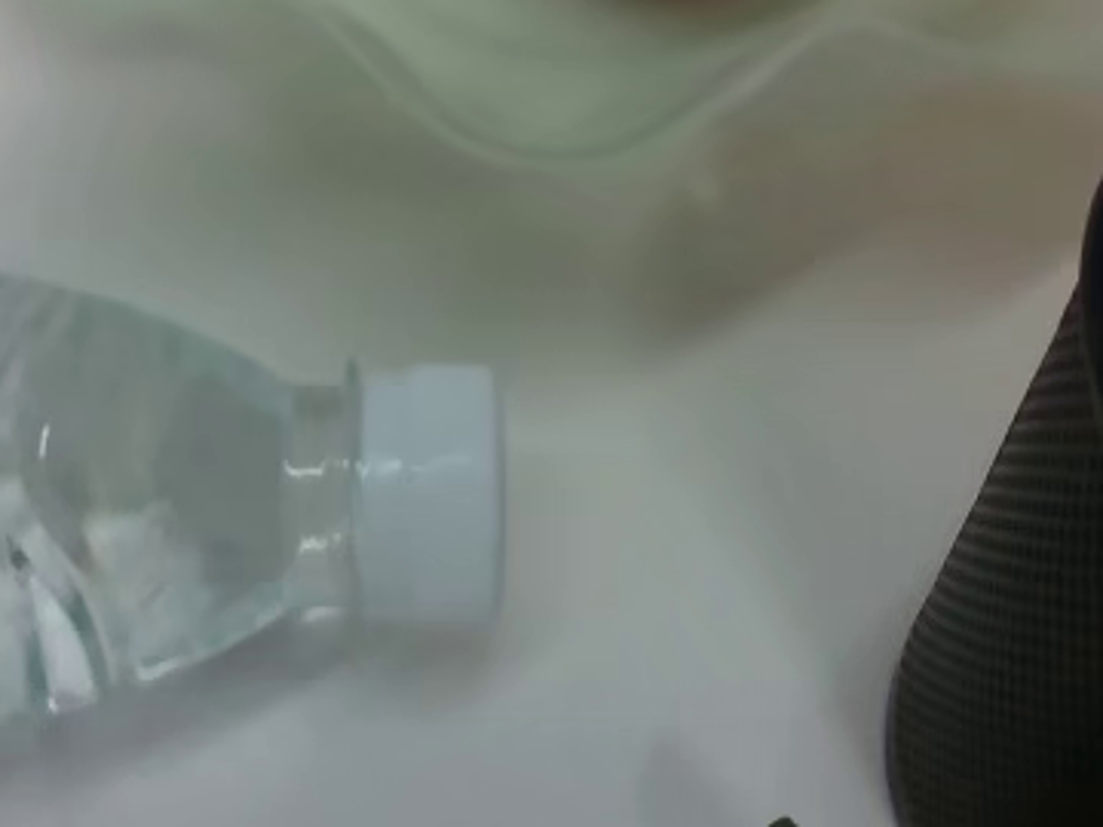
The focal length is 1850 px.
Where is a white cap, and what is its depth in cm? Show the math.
Location: (433, 427)
Opposite edges: (428, 369), (428, 626)
Size in pixels = 626 - 369 = 257 px
Physical size ~ 3.2 cm
Depth = focal length * physical size / size in pixels = 1850 * 3.2 / 257 = 23.0 cm
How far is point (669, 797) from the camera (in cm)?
24.5
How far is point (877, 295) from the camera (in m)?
0.283
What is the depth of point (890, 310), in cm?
28.2
